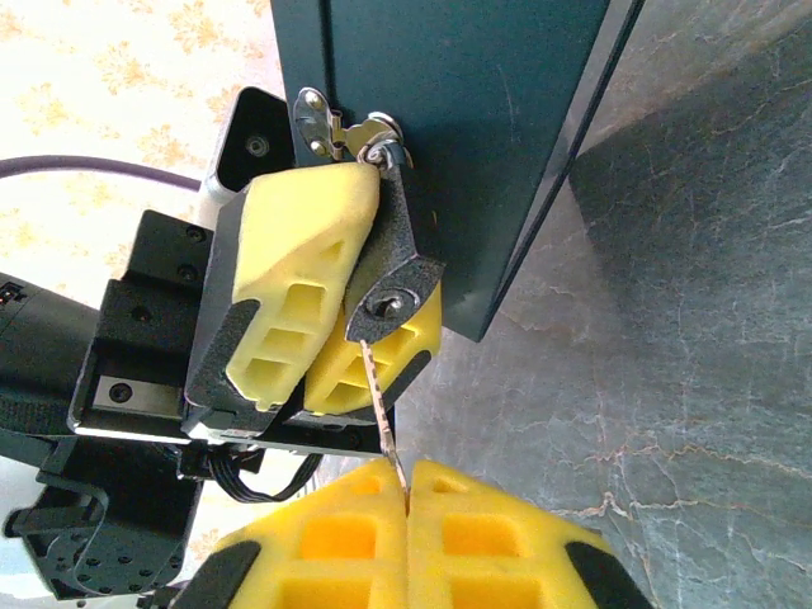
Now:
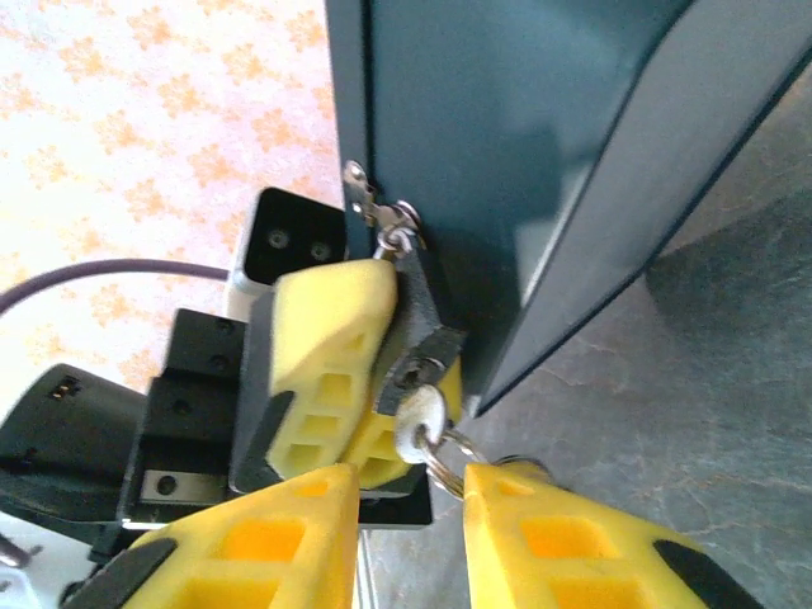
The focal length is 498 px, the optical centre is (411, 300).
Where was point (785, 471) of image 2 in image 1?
[771, 449]
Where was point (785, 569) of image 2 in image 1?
[763, 559]
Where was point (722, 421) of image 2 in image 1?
[698, 385]
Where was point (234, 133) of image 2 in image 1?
[146, 30]
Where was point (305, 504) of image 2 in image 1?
on the gripper
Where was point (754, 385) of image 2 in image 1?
[739, 345]
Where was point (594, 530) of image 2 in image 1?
on the gripper
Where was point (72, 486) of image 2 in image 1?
moved
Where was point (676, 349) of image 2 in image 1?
[648, 297]
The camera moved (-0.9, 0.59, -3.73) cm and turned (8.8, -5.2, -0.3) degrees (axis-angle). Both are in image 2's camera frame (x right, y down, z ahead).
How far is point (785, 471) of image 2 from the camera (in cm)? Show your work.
Match in image 1: (771, 449)
Lens distortion: small
Without the rotation = (771, 449) rotated by (-8.8, 5.2, 0.3) degrees = (871, 555)
Parallax in x = 871 − 785 = 86 px
Pixels from centre = 871 − 411 = 460 px
Depth = (focal length × move right − pixels from centre × move ahead) / parallax = (498 × (-0.9) − 460 × (-3.73)) / 86 = (-448.2 − (-1715.8)) / 86 = 1267.6 / 86 = 14.7 cm
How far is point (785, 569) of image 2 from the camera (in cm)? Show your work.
Match in image 1: (763, 559)
Lens distortion: small
Without the rotation = (763, 559) rotated by (-8.8, 5.2, 0.3) degrees = (877, 694)
Parallax in y = 694 − 569 = 125 px
Pixels from centre = 694 − 300 = 394 px
Depth = (focal length × move down − pixels from centre × move ahead) / parallax = (498 × 0.59 − 394 × (-3.73)) / 125 = (293.82 − (-1469.62)) / 125 = 1763.44 / 125 = 14.1 cm
